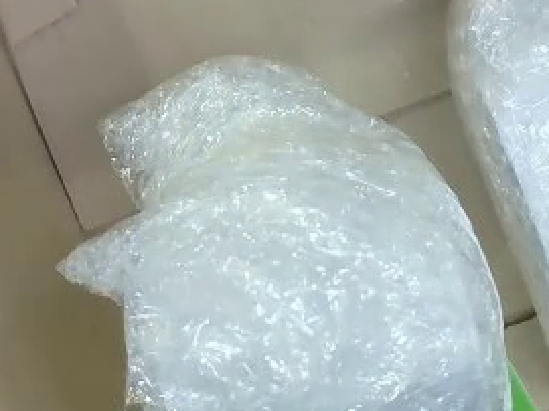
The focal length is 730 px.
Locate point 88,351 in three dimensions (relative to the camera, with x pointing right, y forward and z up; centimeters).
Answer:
(-6.8, 26.0, -5.4)

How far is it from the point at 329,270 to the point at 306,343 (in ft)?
0.036

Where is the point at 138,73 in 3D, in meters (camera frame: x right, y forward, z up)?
(-0.052, 0.273, 0.050)

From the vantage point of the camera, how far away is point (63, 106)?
280 mm

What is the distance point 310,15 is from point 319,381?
0.601 ft

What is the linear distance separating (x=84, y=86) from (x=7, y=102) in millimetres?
31

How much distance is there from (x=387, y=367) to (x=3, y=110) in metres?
0.208

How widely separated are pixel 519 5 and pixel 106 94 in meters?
0.162

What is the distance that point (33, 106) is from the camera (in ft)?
0.922

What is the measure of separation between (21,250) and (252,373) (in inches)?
6.51

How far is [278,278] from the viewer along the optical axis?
104 millimetres

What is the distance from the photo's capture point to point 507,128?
0.182 meters

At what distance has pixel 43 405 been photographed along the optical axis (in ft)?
0.730

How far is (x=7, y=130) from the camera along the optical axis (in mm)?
260

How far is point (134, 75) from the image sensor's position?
10.75 inches

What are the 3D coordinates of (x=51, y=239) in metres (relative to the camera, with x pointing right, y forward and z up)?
(-0.083, 0.265, -0.013)

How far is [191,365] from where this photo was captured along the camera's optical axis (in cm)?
10.3

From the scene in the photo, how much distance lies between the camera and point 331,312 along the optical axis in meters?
0.102
